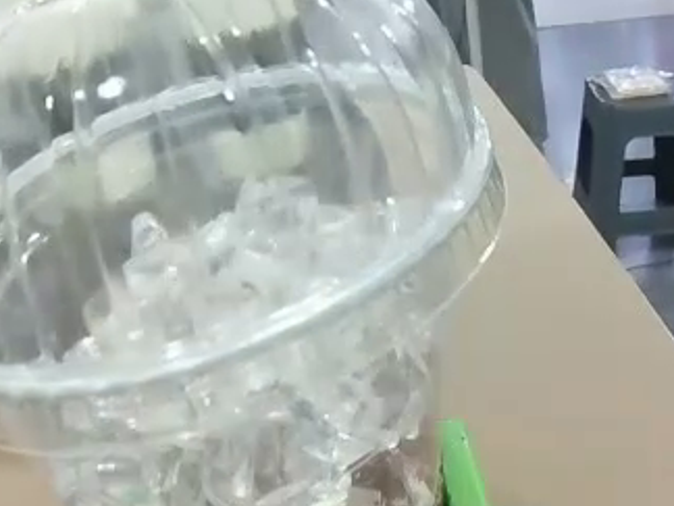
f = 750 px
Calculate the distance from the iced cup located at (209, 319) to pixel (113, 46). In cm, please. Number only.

3.4

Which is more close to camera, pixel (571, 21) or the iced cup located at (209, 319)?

iced cup located at (209, 319)

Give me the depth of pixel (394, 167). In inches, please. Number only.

3.3

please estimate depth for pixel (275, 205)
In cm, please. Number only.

8.2

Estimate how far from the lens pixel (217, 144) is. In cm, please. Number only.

8.3

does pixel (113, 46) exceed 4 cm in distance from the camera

Yes

